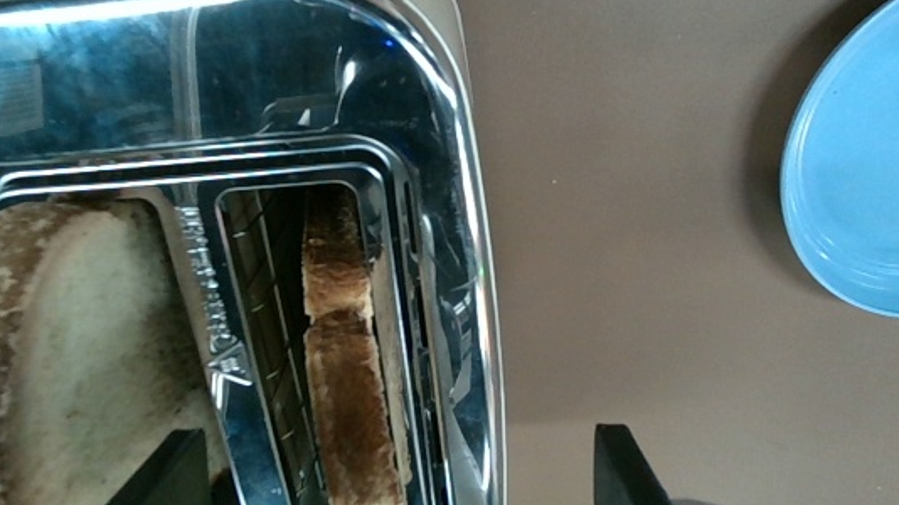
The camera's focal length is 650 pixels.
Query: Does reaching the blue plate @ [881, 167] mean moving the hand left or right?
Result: right
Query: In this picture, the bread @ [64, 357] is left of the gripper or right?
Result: left
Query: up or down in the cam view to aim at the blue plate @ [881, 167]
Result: up
